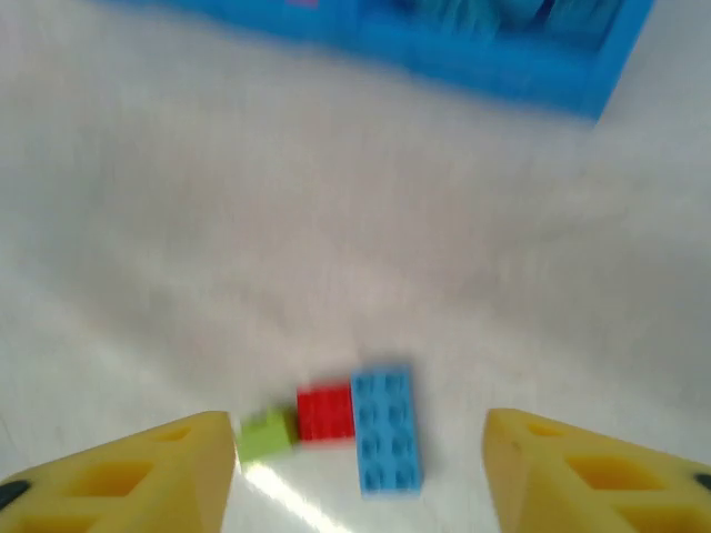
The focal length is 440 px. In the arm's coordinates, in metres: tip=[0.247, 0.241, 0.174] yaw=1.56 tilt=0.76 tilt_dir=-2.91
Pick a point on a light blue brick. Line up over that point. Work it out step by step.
Light blue brick: at (387, 432)
Where the gripper would land: (423, 407)
Gap right in the picture ≈ -0.018 m
Gap up in the picture ≈ -0.012 m
Picture right, in the arm's axes = (cos(yaw), sin(yaw)) = (cos(1.56), sin(1.56)) = (0.011, 1.000)
Picture up, in the arm's axes = (-sin(yaw), cos(yaw)) = (-1.000, 0.011)
Move = gap right × picture right + gap up × picture up = -0.018 × (0.011, 1.000) + (-0.012) × (-1.000, 0.011) = (0.012, -0.018) m
New position = tip + move = (0.247, 0.241) + (0.012, -0.018) = (0.259, 0.223) m
Distance to move = √(0.012² + (-0.018)²) = 0.022 m
Lined up already (within 0.02 m)? 0.022 ≥ 0.02, so no
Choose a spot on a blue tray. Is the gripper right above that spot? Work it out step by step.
Blue tray: at (500, 68)
Where the gripper would land: (423, 407)
Gap right in the picture ≈ 0.055 m
Gap up in the picture ≈ 0.171 m
Picture right, in the arm's axes = (cos(yaw), sin(yaw)) = (cos(1.56), sin(1.56)) = (0.011, 1.000)
Picture up, in the arm's axes = (-sin(yaw), cos(yaw)) = (-1.000, 0.011)
Move = gap right × picture right + gap up × picture up = 0.055 × (0.011, 1.000) + 0.171 × (-1.000, 0.011) = (-0.170, 0.057) m
New position = tip + move = (0.247, 0.241) + (-0.170, 0.057) = (0.077, 0.298) m
Distance to move = √((-0.170)² + 0.057²) = 0.179 m
Lined up (within 0.02 m)? 0.179 ≥ 0.02, so no
